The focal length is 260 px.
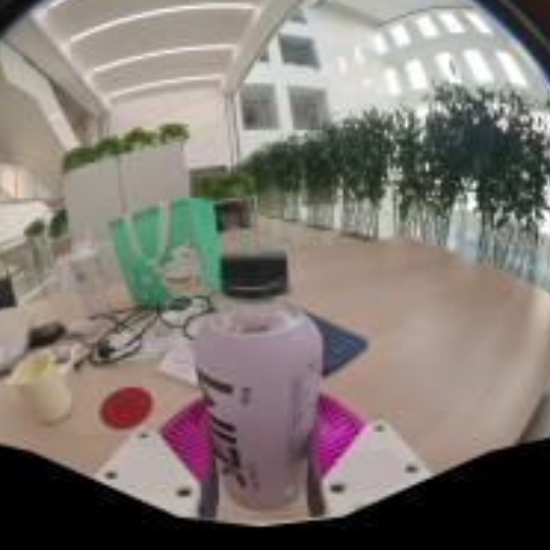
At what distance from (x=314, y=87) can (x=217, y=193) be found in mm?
4008

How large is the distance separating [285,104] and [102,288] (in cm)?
564.4

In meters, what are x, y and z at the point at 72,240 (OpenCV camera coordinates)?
(-2.327, -0.442, 2.283)

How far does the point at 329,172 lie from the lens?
3103mm

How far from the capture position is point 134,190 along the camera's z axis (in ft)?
7.967

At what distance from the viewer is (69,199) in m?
2.153

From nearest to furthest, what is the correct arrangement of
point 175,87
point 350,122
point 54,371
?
point 54,371
point 350,122
point 175,87

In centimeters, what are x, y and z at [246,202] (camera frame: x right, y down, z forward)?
(-32.1, -85.1, 293.4)

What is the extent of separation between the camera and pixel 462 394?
0.847ft

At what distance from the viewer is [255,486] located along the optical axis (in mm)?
95

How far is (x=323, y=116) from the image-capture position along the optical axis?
15.540 ft

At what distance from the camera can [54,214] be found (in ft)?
7.582

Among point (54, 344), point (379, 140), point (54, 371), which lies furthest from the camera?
point (379, 140)

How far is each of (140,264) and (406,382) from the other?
0.621m

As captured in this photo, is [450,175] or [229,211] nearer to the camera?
[450,175]

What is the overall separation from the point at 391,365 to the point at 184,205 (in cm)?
54.4

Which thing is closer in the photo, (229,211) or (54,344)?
(54,344)

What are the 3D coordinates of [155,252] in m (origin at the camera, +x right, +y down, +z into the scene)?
(-0.289, -0.057, 0.580)

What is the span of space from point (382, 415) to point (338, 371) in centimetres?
10.9

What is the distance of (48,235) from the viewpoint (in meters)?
2.329

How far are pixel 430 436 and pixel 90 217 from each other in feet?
10.468

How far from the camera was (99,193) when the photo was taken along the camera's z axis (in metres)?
2.282

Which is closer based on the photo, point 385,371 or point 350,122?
point 385,371
